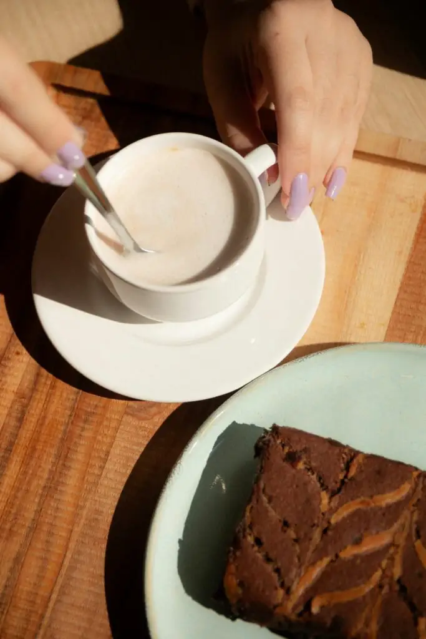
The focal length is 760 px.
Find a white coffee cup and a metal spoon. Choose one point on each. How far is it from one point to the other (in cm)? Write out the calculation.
White coffee cup: pixel (213, 284), depth ≈ 35.4 cm
Metal spoon: pixel (104, 206), depth ≈ 35.4 cm
Gap across the image ≈ 6.2 cm
Depth gap = 35.4 - 35.4 = 0.0 cm
Total distance = √(gap across the image² + depth gap²) = √(6.2² + 0.0²) = 6.2 cm
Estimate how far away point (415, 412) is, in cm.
40.8
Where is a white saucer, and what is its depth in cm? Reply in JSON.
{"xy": [176, 346], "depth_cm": 39.9}
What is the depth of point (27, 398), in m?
0.420
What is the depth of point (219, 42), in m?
0.449
